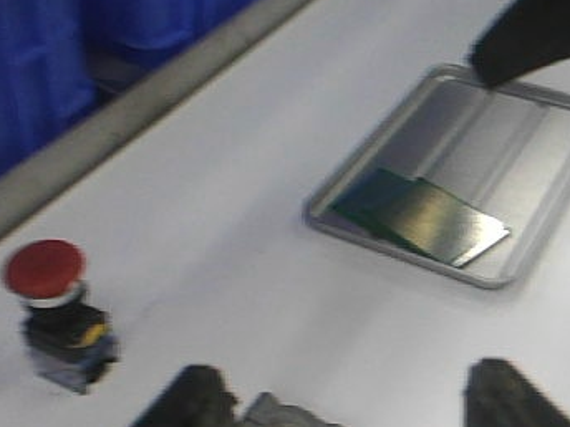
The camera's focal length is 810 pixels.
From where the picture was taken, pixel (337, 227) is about 53 cm away.
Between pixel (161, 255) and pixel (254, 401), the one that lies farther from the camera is pixel (161, 255).
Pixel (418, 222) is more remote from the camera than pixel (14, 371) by 7 cm.
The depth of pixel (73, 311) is 41 cm.
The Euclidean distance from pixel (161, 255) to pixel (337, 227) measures 11 cm.
